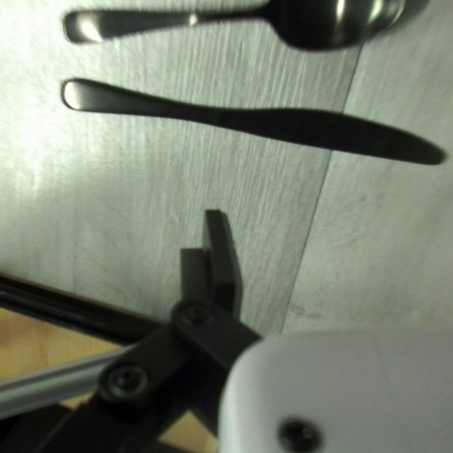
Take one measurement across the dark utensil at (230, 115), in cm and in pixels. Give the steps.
Physical size: about 23.7 cm
Edge pixels: (62, 89), (437, 147)
Size in pixels = sqrt((437 - 62)^2 + (147 - 89)^2) = 379 px
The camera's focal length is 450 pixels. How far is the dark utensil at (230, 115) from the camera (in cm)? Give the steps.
Depth = focal length * physical size / size in pixels = 450 * 23.7 / 379 = 28.1 cm
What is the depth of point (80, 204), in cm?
35.7
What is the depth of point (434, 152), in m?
0.255
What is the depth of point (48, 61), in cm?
30.8
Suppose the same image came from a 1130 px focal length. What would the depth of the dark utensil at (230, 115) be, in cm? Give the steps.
Depth = focal length * physical size / size in pixels = 1130 * 23.7 / 379 = 70.7 cm
